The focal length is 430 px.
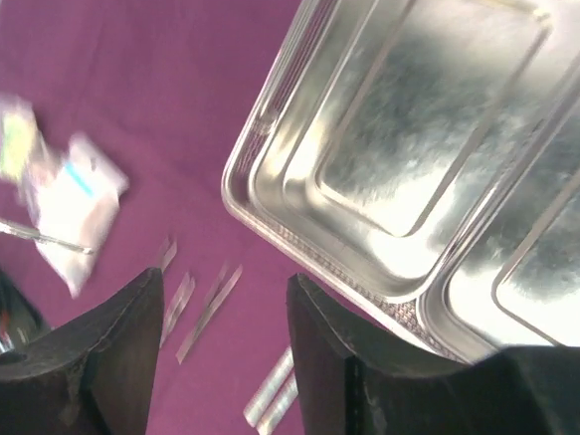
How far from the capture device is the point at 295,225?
0.361 metres

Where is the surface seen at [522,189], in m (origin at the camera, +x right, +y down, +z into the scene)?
(0.151, -0.018, 0.305)

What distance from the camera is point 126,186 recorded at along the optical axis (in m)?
0.481

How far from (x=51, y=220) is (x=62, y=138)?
12.0 cm

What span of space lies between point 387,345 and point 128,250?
1.471 feet

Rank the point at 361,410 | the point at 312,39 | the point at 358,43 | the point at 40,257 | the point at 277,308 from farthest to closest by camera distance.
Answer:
the point at 40,257
the point at 277,308
the point at 358,43
the point at 312,39
the point at 361,410

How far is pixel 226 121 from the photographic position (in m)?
0.420

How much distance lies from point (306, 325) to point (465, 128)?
0.256m

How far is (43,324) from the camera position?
22.29 inches

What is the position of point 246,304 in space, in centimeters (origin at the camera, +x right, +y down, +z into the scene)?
(-4.3, 8.3, 41.0)

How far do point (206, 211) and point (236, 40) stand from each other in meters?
0.168

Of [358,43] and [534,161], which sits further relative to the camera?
[358,43]

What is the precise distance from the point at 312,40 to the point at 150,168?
236mm

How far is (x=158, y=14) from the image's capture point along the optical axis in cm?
46.0

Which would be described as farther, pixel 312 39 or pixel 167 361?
pixel 167 361

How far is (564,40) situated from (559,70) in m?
0.018

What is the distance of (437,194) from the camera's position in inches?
12.91

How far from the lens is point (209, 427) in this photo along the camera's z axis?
0.431m

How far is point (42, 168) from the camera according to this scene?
20.29 inches

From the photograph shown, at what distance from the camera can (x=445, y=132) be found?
1.067 ft

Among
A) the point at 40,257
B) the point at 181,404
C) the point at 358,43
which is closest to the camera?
the point at 358,43

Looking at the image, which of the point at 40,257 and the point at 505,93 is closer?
the point at 505,93

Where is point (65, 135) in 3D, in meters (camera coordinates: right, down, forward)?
(-0.297, -0.109, 0.536)
